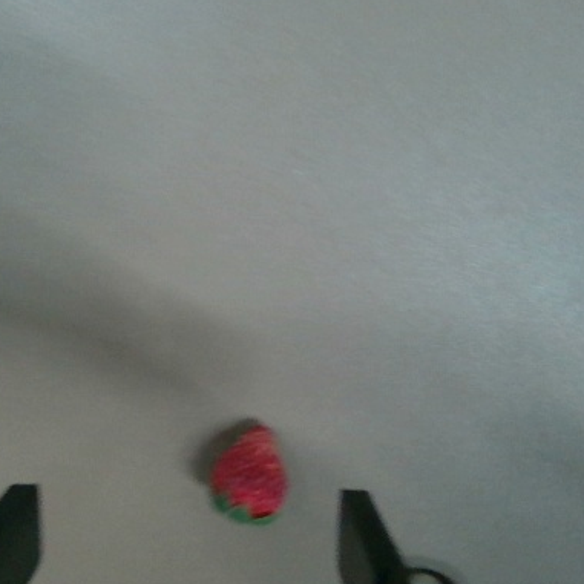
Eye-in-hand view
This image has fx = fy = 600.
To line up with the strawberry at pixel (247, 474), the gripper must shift right.
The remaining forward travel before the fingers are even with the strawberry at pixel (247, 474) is 62 millimeters.
